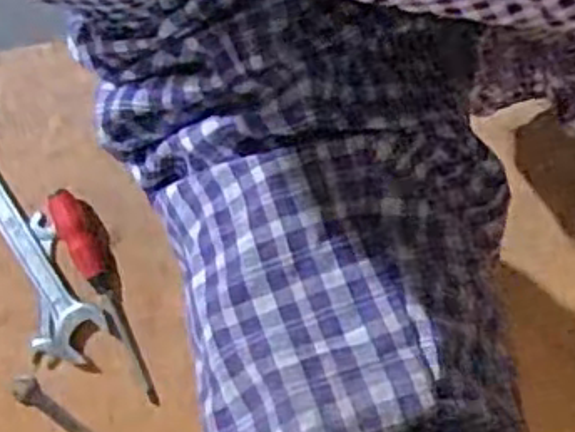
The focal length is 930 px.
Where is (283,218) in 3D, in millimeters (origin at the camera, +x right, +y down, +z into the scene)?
(-2, 1, 324)

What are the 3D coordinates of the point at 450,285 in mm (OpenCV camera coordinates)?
(56, 24, 329)

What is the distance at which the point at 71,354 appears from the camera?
900mm

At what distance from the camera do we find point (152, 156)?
373 millimetres

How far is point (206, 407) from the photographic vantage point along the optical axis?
1.042 feet

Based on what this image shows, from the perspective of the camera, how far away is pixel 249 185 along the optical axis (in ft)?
1.092

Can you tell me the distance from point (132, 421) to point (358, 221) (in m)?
0.612

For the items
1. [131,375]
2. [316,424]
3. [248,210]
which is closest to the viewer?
[316,424]

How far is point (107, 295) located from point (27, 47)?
0.281m

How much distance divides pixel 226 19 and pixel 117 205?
618 millimetres

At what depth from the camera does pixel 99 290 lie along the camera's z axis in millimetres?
891

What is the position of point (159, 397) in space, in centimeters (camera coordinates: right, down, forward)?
(-12.3, 17.3, 89.0)

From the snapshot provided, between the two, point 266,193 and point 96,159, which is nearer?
point 266,193

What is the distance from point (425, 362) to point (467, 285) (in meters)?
0.043

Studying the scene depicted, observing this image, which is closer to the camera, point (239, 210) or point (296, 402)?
point (296, 402)

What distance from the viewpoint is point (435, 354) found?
1.001 feet

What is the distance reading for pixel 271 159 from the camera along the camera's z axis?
1.095 feet

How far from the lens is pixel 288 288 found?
31.8 cm

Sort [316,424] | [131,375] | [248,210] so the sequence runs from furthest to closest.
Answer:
1. [131,375]
2. [248,210]
3. [316,424]

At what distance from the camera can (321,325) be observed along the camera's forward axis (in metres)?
0.312

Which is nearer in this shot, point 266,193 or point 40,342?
point 266,193

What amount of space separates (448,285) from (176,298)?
0.634 m
